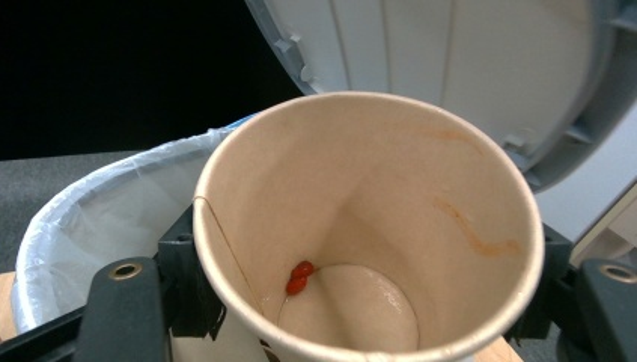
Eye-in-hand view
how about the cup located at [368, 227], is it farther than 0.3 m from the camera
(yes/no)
No
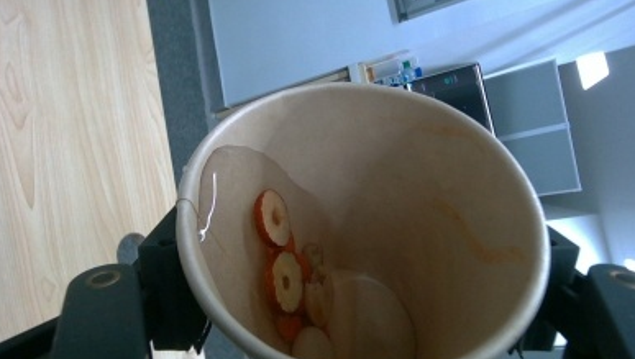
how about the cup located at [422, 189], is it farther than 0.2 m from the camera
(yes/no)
No
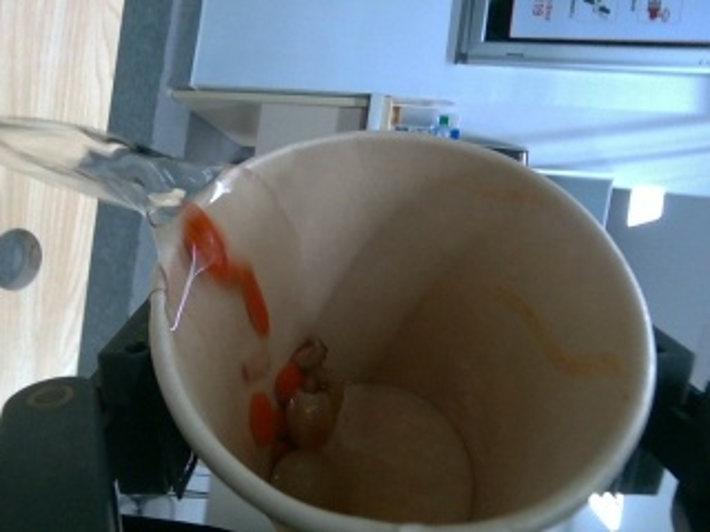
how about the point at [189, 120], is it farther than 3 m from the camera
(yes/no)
No
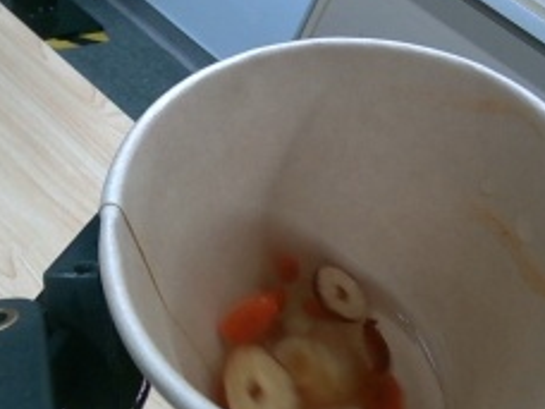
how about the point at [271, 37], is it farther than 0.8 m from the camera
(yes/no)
Yes
